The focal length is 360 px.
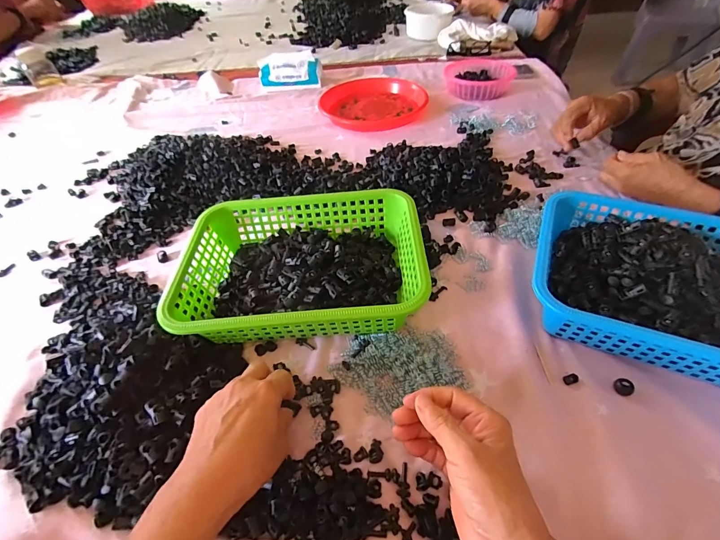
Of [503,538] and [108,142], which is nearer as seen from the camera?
[503,538]

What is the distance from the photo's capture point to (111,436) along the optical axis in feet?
1.100

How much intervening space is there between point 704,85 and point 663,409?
0.640m

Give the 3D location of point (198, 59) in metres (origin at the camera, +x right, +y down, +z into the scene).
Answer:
(-0.541, -0.708, 1.206)

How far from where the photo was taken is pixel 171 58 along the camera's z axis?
1229 millimetres

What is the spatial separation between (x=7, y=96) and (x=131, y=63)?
1.187 ft

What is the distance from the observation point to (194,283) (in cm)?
44.8

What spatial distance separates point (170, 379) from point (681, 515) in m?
0.493

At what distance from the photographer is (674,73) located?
70.5 cm

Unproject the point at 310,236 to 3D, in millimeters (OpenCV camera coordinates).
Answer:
(-69, -47, 498)

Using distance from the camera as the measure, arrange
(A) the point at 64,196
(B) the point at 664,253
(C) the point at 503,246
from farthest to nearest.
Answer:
(A) the point at 64,196
(C) the point at 503,246
(B) the point at 664,253

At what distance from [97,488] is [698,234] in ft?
2.358

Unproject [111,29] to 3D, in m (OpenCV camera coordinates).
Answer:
(-1.015, -0.984, 1.474)

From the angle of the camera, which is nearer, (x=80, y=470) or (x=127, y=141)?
(x=80, y=470)

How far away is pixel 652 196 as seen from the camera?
54.7cm

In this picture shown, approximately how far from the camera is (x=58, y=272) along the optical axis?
548 mm

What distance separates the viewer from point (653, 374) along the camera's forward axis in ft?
1.243

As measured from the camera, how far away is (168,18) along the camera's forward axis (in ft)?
4.558

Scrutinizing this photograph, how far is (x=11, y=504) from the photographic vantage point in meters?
0.328

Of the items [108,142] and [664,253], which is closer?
[664,253]

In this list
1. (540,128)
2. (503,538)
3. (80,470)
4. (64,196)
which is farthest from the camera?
(540,128)

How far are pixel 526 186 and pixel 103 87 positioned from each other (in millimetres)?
1192

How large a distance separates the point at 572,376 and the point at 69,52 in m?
1.718
